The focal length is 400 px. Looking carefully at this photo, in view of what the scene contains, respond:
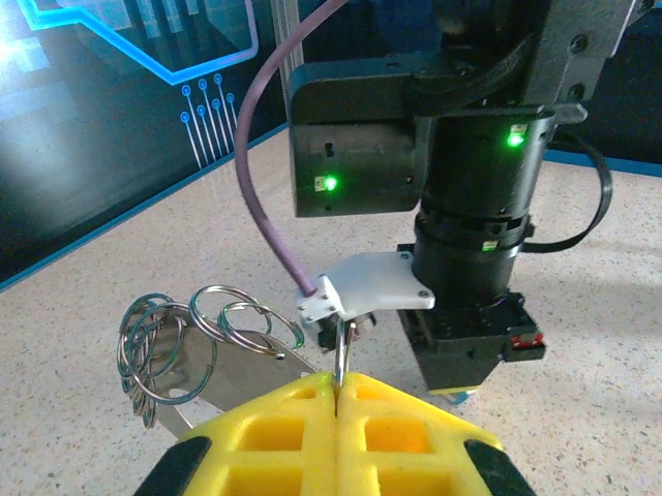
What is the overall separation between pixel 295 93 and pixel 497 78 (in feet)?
0.251

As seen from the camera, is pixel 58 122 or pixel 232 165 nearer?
pixel 58 122

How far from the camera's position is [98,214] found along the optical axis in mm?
594

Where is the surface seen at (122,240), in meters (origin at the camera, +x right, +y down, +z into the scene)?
(-0.281, -0.010, 0.541)

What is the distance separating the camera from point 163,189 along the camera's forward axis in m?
0.677

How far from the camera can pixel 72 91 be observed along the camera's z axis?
523 millimetres

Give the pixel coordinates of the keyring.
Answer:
[166,350]

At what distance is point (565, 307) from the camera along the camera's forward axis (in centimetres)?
37.8

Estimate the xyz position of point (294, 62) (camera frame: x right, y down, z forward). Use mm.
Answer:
(-76, -381, 826)

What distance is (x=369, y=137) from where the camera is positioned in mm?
168

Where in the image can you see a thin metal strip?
(339, 357)

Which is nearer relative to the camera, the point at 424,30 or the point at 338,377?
the point at 338,377

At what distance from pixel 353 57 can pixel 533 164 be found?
68.0cm

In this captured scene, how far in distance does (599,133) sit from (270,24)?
619mm

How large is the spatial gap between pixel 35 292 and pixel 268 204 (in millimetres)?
304

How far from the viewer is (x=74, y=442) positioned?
30.9 cm

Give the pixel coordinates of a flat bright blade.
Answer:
(253, 362)

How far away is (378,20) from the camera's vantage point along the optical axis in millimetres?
713

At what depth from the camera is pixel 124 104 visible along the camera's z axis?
58.5 cm

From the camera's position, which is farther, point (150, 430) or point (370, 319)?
point (150, 430)
